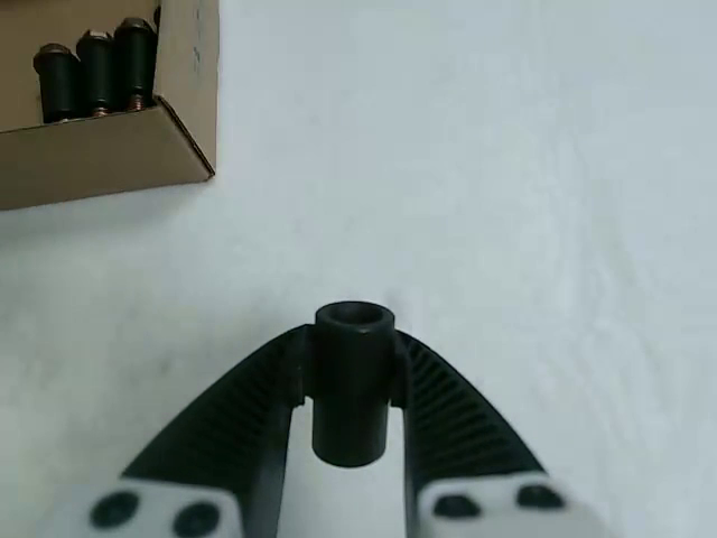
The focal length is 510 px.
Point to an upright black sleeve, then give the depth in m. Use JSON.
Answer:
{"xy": [353, 387], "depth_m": 0.121}

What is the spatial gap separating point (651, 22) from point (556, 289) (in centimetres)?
13.2

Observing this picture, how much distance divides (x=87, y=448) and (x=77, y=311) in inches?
2.17

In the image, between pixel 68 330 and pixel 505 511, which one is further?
pixel 68 330

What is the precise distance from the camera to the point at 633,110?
0.207 metres

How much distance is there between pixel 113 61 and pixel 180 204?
78mm

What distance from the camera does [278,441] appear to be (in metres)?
0.095

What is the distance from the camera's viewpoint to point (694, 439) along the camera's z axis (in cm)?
16.4

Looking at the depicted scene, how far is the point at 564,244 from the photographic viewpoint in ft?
0.629

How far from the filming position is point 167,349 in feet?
0.650

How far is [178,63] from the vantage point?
195 millimetres

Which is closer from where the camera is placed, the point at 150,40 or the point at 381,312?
the point at 381,312

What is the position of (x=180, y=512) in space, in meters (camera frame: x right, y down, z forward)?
(-0.025, 0.036, 0.072)

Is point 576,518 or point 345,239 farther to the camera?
point 345,239

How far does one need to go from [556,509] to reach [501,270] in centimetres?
12.4

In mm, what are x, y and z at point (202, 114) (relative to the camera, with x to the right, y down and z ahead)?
(-63, -61, 211)

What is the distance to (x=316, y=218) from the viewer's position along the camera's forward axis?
8.23 inches

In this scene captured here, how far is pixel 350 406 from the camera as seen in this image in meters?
0.122
